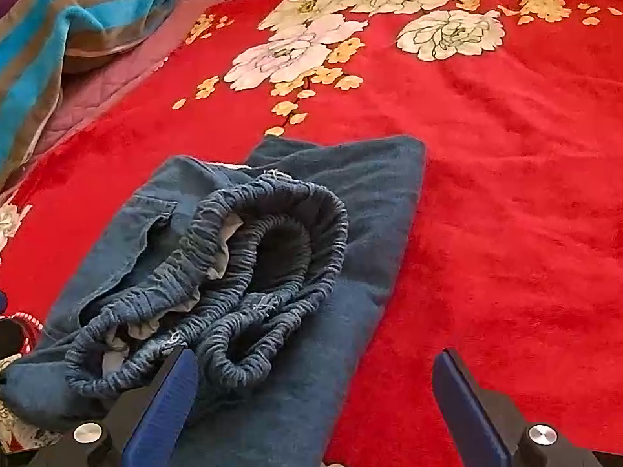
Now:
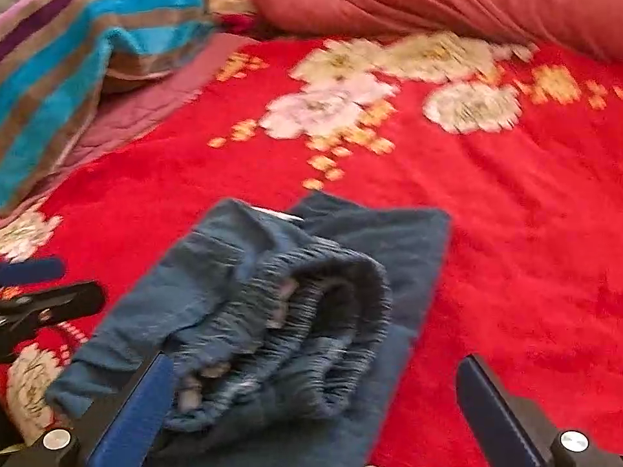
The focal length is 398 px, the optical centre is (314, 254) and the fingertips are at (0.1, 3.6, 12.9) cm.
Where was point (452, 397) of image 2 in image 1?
[429, 377]
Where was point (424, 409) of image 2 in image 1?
[398, 384]
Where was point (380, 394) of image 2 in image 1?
[339, 367]
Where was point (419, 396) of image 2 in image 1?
[392, 369]
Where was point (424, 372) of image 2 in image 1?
[398, 338]
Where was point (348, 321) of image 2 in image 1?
[296, 273]
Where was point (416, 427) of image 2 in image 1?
[389, 409]
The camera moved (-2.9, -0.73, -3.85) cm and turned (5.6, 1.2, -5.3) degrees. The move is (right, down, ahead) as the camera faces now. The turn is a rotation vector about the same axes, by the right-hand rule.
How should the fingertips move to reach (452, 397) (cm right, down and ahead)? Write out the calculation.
Match in image 1: (429, 377)
Lens distortion: too large to triangulate
Estimated depth ≈ 17.7 cm
Right of the camera ≈ 6.7 cm
Down from the camera ≈ 7.0 cm
Offset = (right, down, depth) - fingertips = (6.7, 7.0, 17.7) - (0.1, 3.6, 12.9) = (6.6, 3.4, 4.8) cm
Would the fingertips close on that exact spot? no
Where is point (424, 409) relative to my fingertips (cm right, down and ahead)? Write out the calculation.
Match in image 1: (398, 384)
Lens distortion: too large to triangulate
Estimated depth ≈ 17.7 cm
Right of the camera ≈ 5.3 cm
Down from the camera ≈ 7.5 cm
Offset = (right, down, depth) - fingertips = (5.3, 7.5, 17.7) - (0.1, 3.6, 12.9) = (5.2, 3.9, 4.8) cm
Would the fingertips close on that exact spot? no
